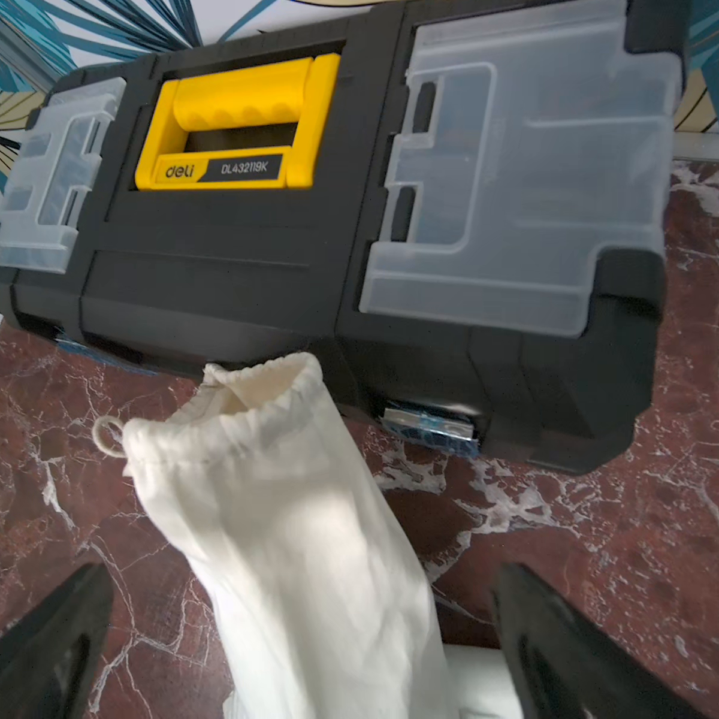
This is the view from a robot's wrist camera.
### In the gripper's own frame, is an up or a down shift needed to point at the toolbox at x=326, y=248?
Up

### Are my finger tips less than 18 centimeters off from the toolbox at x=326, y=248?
Yes

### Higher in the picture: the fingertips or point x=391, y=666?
The fingertips

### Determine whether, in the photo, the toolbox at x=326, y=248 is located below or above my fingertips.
Above

